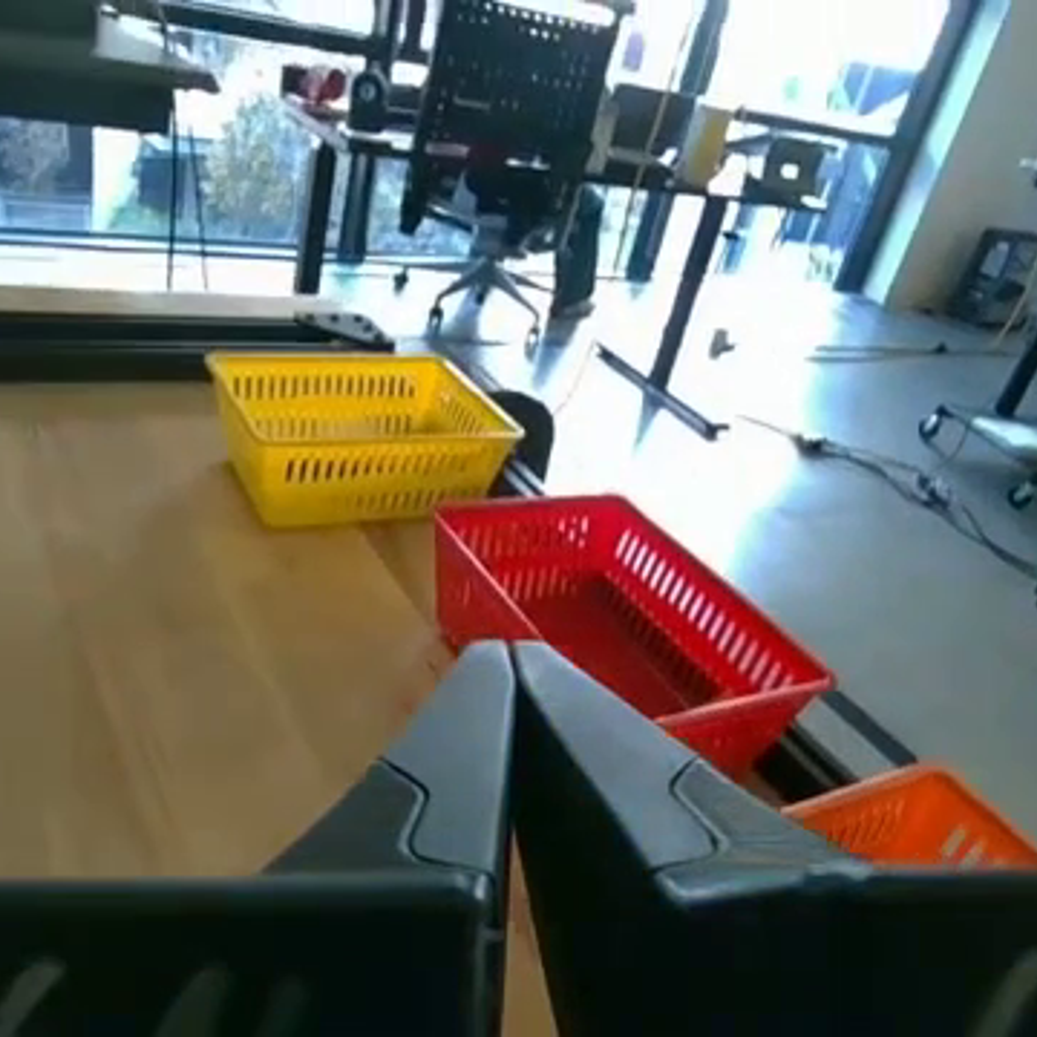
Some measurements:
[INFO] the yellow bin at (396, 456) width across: 0.16m
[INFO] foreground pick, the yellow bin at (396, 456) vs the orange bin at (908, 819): the orange bin
